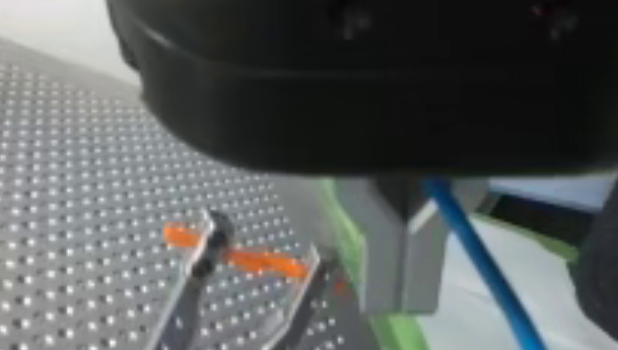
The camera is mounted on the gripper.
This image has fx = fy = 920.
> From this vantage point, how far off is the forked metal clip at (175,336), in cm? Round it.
~19 centimeters
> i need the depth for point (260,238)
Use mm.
~624 millimeters
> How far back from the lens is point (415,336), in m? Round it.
~0.59 meters
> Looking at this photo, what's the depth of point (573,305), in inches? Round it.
~34 inches
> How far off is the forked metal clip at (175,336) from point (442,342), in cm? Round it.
~44 centimeters
